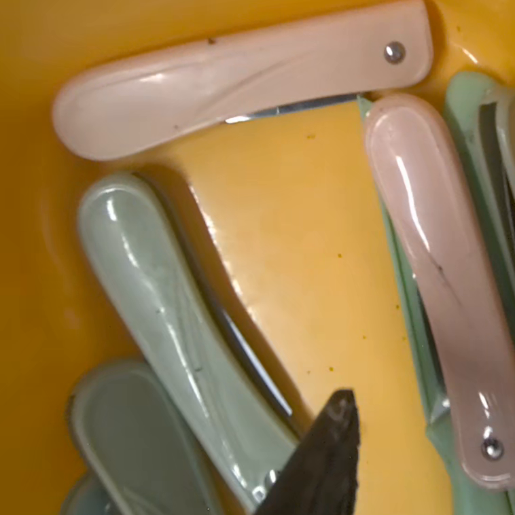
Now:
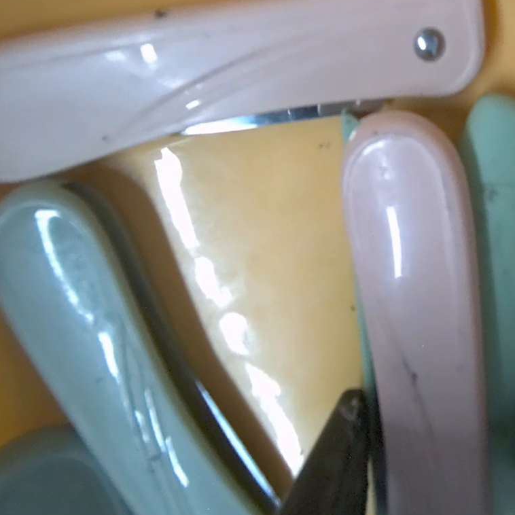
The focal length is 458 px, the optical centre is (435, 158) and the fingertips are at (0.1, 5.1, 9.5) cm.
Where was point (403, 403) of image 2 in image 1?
[436, 289]
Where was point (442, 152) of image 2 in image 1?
[430, 114]
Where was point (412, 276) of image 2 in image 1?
[423, 201]
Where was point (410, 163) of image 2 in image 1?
[408, 125]
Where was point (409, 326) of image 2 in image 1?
[429, 236]
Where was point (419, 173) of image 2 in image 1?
[416, 131]
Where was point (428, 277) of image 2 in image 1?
[435, 199]
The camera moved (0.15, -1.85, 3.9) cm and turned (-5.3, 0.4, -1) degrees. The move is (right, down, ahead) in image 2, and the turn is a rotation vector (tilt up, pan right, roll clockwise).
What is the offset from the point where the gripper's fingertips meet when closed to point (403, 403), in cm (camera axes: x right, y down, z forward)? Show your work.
Same point in image 1: (436, 289)
Lens distortion: small
With the camera's turn undone = (436, 289) rotated by (5.3, -0.4, 1) degrees = (431, 244)
Parallax in y = 244 - 403 = -159 px
Pixels from centre = 244 - 158 = 86 px
Depth = (focal length * move down - pixels from centre * move ahead) / parallax = (458 * (-1.85) - 86 * 3.9) / (-159) = (-847.3 - 335.4) / (-159) = -1182.7 / (-159) = 7.4 cm
Right of the camera ~ -0.5 cm
Down from the camera ~ 3.7 cm
Offset = (right, down, depth) - fingertips = (-0.5, 3.7, 7.4) - (0.1, 5.1, 9.5) = (-0.6, -1.4, -2.1) cm
Between the fingers? no
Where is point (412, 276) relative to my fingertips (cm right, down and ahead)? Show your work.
Same point in image 1: (423, 201)
Lens distortion: small
With the camera's turn undone = (423, 201) rotated by (5.3, -0.4, 1) degrees = (419, 158)
Parallax in y = 158 - 276 = -118 px
Pixels from centre = 158 - 158 = 0 px
Depth = (focal length * move down - pixels from centre * move ahead) / parallax = (458 * (-1.85) - 0 * 3.9) / (-118) = (-847.3 - 0) / (-118) = -847.3 / (-118) = 7.2 cm
Right of the camera ~ -0.4 cm
Down from the camera ~ 1.7 cm
Offset = (right, down, depth) - fingertips = (-0.4, 1.7, 7.2) - (0.1, 5.1, 9.5) = (-0.5, -3.4, -2.3) cm
Between the fingers? no
